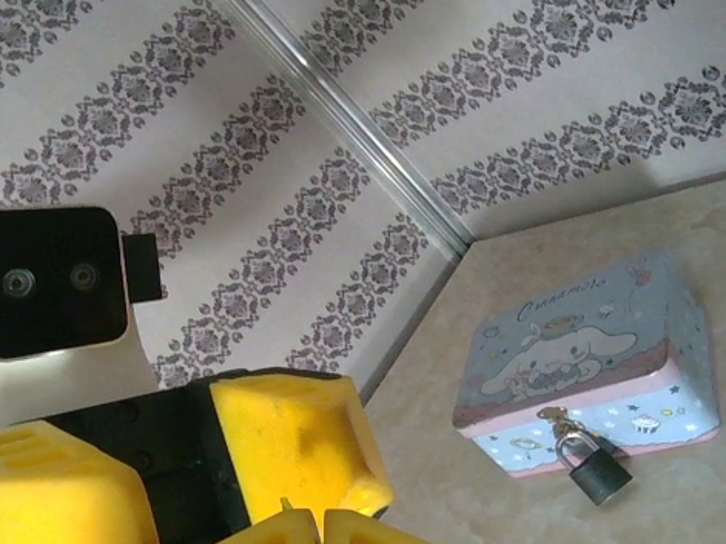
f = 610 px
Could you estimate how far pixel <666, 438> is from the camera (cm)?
42.4 centimeters
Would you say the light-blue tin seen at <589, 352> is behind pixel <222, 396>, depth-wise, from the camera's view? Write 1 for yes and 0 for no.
1
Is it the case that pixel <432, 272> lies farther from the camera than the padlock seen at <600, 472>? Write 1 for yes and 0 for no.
1
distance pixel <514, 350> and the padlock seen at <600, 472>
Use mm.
118 millimeters
